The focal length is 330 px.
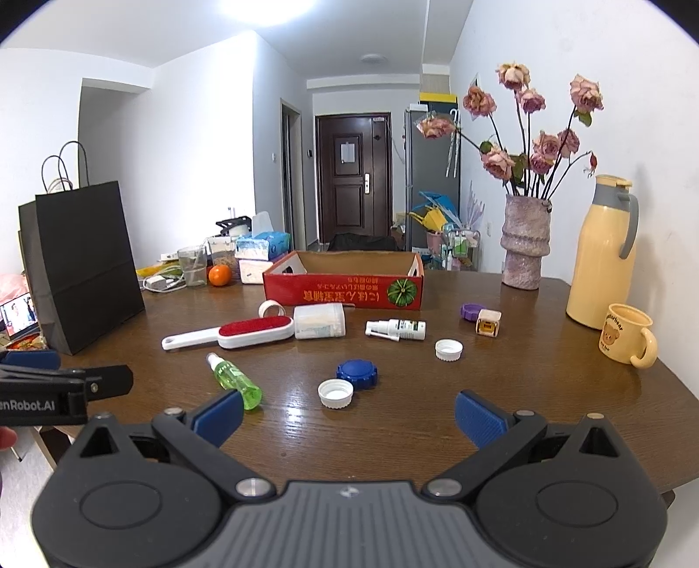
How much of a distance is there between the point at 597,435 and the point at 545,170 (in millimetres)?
717

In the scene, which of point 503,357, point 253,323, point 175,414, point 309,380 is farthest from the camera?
point 253,323

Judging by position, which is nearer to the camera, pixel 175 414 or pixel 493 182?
pixel 175 414

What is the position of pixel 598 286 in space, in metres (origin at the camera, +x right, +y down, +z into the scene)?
(0.487, -0.056, 0.503)

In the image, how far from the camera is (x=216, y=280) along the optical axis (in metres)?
0.81

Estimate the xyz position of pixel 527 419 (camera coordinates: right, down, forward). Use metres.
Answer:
(0.051, 0.030, 0.080)

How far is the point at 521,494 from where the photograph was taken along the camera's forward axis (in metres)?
0.05

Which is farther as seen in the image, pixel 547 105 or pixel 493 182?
pixel 493 182

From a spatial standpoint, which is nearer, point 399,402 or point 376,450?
point 376,450

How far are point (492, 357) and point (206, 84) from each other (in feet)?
11.58

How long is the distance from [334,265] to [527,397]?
608 millimetres

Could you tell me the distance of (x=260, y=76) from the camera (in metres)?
2.55

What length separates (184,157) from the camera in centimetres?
275.4

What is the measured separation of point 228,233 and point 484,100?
758mm

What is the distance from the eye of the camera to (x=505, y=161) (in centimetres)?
55.6

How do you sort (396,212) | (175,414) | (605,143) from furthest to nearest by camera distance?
(396,212)
(605,143)
(175,414)

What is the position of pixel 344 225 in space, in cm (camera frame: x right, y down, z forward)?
(-10.5, -142.2, 500.3)

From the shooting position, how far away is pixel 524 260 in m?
0.73

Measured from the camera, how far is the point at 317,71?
3605mm

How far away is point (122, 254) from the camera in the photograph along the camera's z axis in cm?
60.6

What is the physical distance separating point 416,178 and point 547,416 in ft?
10.27

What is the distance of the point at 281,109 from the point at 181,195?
5.194ft

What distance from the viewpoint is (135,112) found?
2585 millimetres
